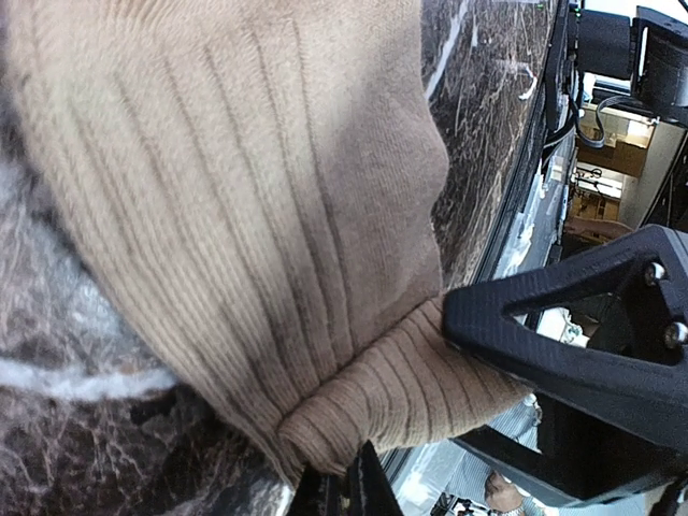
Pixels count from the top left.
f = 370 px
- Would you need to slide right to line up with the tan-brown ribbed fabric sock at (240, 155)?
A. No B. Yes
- A
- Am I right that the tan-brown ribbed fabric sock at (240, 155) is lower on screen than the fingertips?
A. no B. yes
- A
